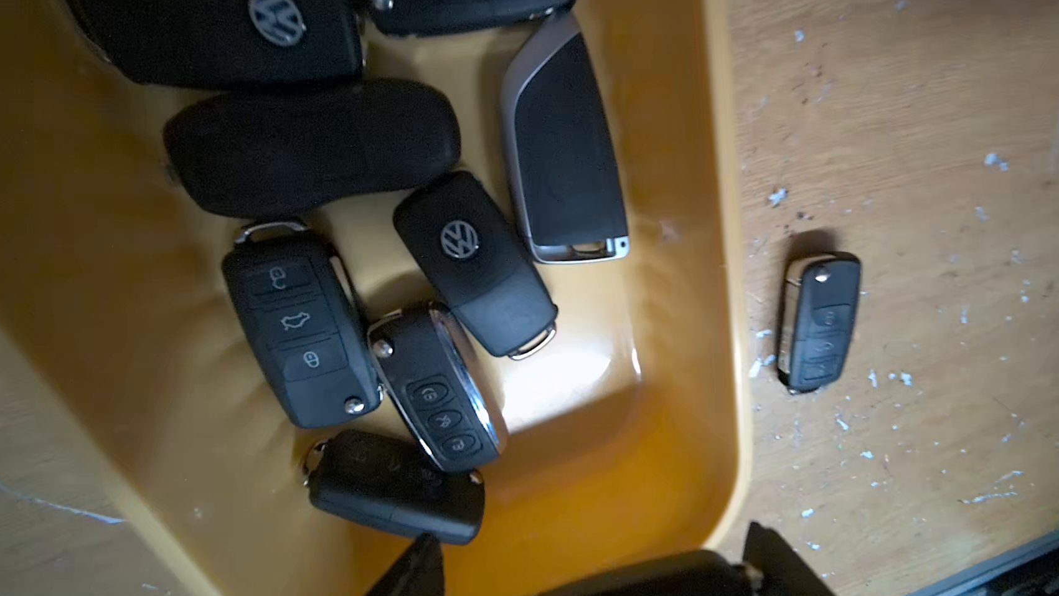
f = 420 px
(1) How far away does the black key fob at (x=267, y=156) sit from the point where this was shot? Tell me briefly.
Solution: Approximately 121 mm.
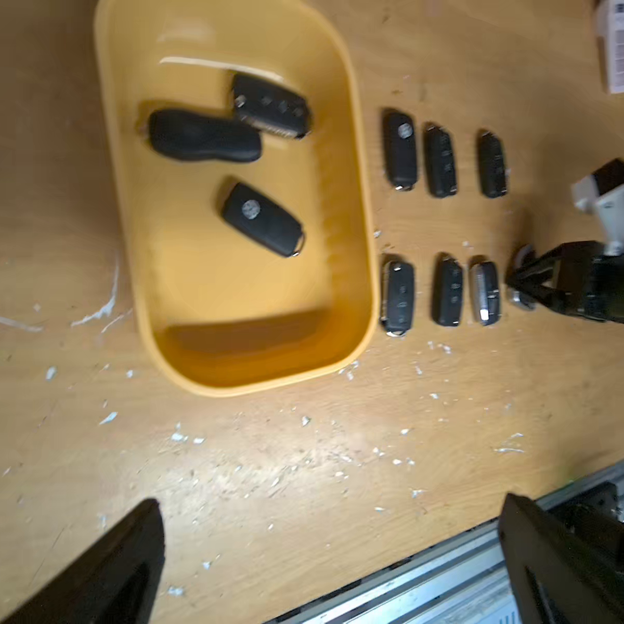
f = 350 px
(2) How far away does the car key at (x=251, y=211) sit from the point where this was shot? Tell me briefly.
Solution: Approximately 277 mm.
